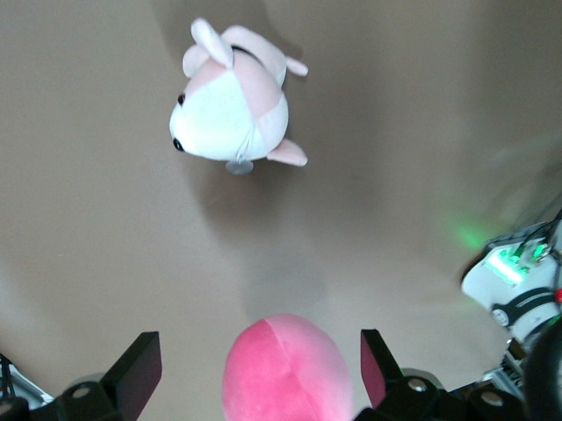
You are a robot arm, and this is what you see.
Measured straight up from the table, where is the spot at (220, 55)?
13.9 cm
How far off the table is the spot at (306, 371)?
28.1 cm
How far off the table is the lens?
44.9 cm
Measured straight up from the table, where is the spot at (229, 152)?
16.5 cm
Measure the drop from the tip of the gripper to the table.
34.9 cm
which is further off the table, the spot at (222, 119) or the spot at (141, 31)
The spot at (222, 119)
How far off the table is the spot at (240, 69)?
14.0 cm
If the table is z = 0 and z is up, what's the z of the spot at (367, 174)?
0.0 cm
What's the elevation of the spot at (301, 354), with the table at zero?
26.2 cm
